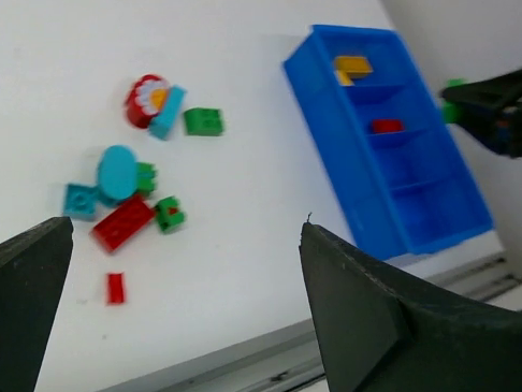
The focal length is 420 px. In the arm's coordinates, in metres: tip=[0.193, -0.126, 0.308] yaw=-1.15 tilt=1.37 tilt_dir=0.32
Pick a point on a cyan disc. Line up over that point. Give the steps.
Cyan disc: at (116, 172)
Where the gripper would land: (61, 330)
Error right in the image ≈ 0.029 m
Error up in the image ≈ 0.157 m
Image right, in the arm's axes = (cos(yaw), sin(yaw)) = (cos(-1.15), sin(-1.15)) = (0.408, -0.913)
Image up, in the arm's axes = (-sin(yaw), cos(yaw)) = (0.913, 0.408)
Move = error right × image right + error up × image up = 0.029 × (0.408, -0.913) + 0.157 × (0.913, 0.408) = (0.155, 0.038) m
New position = tip + move = (0.193, -0.126) + (0.155, 0.038) = (0.348, -0.088) m
Length of the move = √(0.155² + 0.038²) = 0.160 m
Lined up before moving (within 0.02 m)? 0.160 ≥ 0.02, so no
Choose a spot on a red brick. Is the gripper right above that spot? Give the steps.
Red brick: at (124, 221)
Where the gripper would land: (61, 330)
Error right in the image ≈ 0.046 m
Error up in the image ≈ 0.110 m
Image right, in the arm's axes = (cos(yaw), sin(yaw)) = (cos(-1.15), sin(-1.15)) = (0.408, -0.913)
Image up, in the arm's axes = (-sin(yaw), cos(yaw)) = (0.913, 0.408)
Move = error right × image right + error up × image up = 0.046 × (0.408, -0.913) + 0.110 × (0.913, 0.408) = (0.119, 0.003) m
New position = tip + move = (0.193, -0.126) + (0.119, 0.003) = (0.312, -0.123) m
Length of the move = √(0.119² + 0.003²) = 0.119 m
Lined up (within 0.02 m)? 0.119 ≥ 0.02, so no
